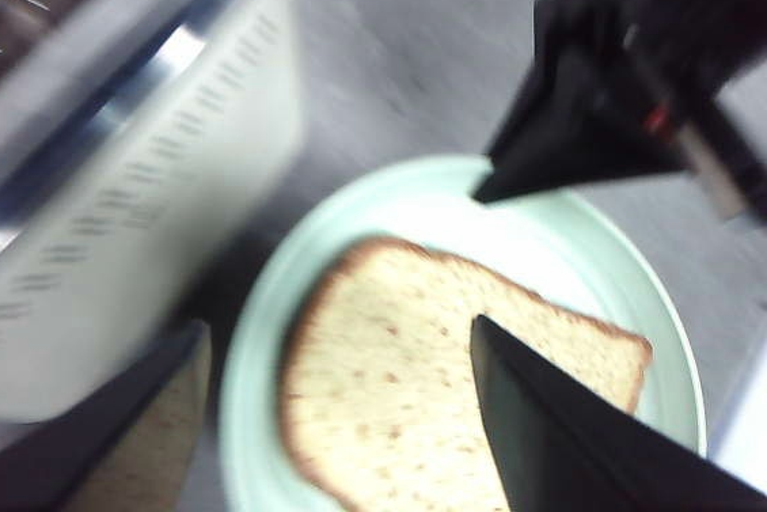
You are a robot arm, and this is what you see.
Of the plate at pixel (604, 253) and the toaster at pixel (102, 171), the one the claw is nearest to is the toaster.
The sideways and vertical offset from the gripper's axis to the bread at pixel (401, 402) is 2.1 cm right and 9.0 cm down.
Ignoring sideways offset, the bread at pixel (401, 402) is ahead of the fingertips along the approach axis by 8.9 cm.
